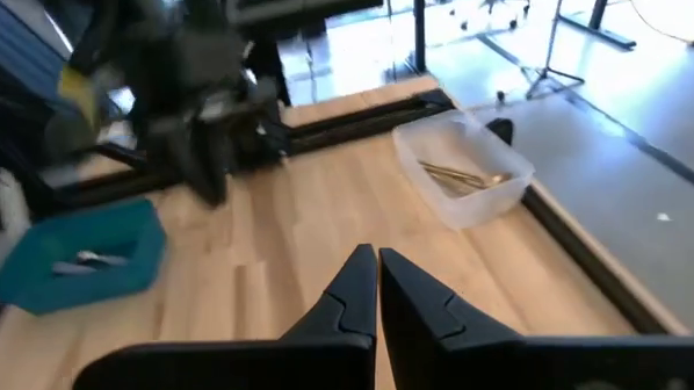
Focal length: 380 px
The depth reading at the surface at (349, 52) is 3068 millimeters.
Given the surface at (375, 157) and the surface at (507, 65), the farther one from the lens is the surface at (507, 65).
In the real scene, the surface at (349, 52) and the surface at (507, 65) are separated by 1213 millimeters, point to point.
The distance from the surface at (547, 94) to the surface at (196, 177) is 2443 millimeters.
